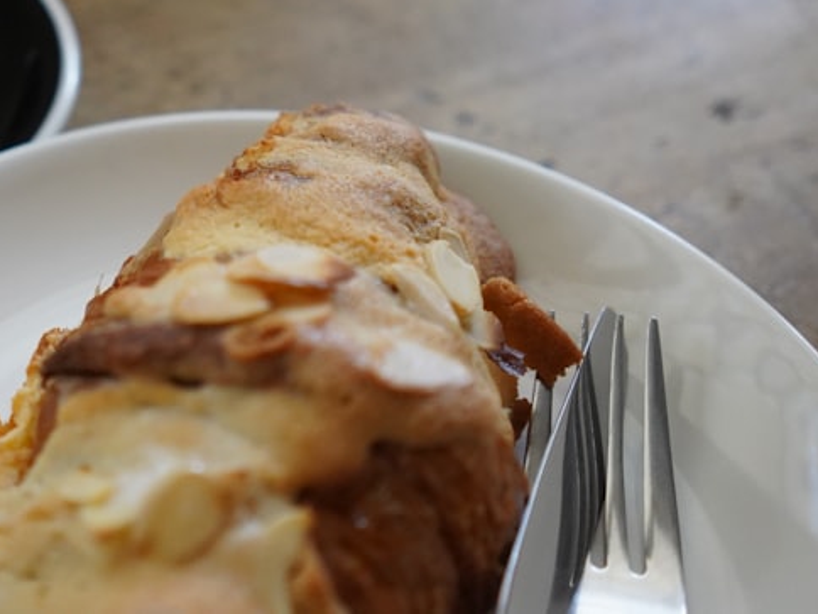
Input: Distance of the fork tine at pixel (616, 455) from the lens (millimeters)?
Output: approximately 408 millimetres
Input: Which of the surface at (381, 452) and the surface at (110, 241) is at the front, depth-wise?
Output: the surface at (381, 452)
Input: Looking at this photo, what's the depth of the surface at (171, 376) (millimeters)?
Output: approximately 370 millimetres
